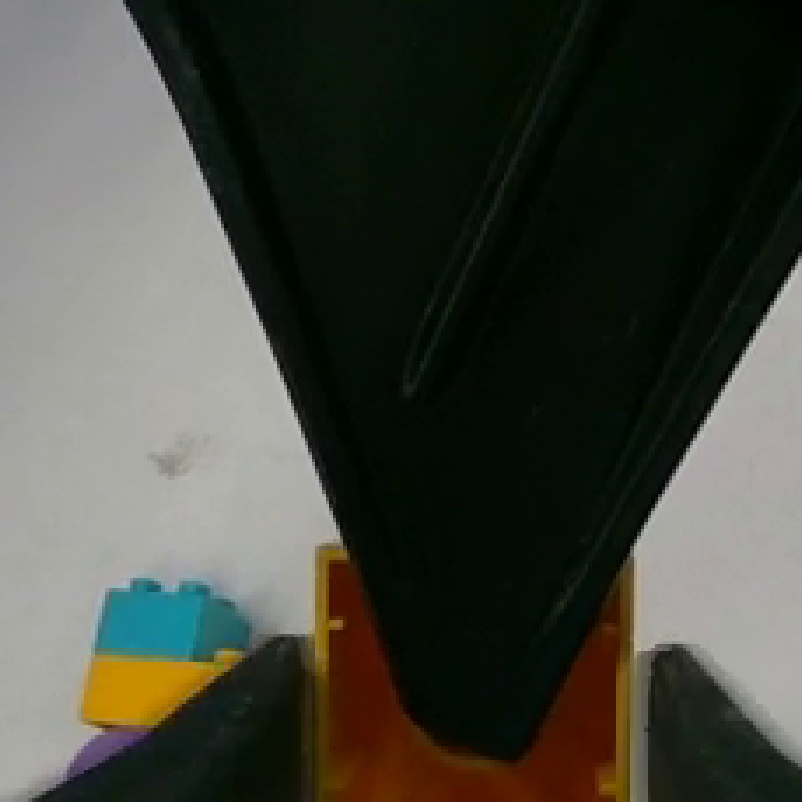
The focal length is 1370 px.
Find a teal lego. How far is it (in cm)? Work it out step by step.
Position in the image: (187, 625)
Edges: (104, 616), (247, 625)
Size in pixels = √((247 − 104)² + (625 − 616)²) = 143 px
Actual size ≈ 4.0 cm
Distance = focal length × actual size ÷ size in pixels = 1370 × 4.0 ÷ 143 = 38.3 cm
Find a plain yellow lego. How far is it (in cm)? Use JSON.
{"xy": [131, 688], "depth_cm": 37.6}
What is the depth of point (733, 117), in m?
0.116
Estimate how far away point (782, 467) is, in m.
0.383
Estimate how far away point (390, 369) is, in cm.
12.2
